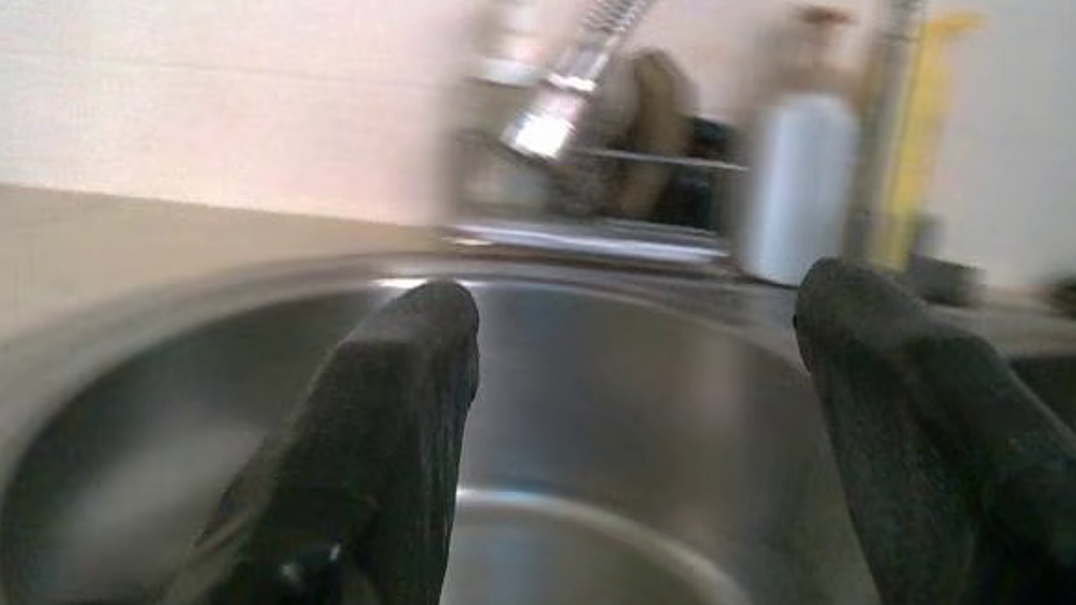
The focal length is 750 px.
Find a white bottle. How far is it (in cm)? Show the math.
Position in the image: (804, 138)
Edges: (785, 282), (819, 8)
Size in pixels = sqrt((819 - 785)^2 + (282 - 8)^2) = 276 px
Actual size ≈ 18.9 cm
Depth = focal length * actual size / size in pixels = 750 * 18.9 / 276 = 51.4 cm
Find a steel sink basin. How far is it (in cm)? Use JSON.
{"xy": [655, 540], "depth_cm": 49.8}
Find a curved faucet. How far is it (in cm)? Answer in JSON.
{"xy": [557, 125], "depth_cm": 32.1}
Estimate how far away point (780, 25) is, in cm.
55.5
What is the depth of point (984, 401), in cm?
6.4
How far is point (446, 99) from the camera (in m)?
0.581
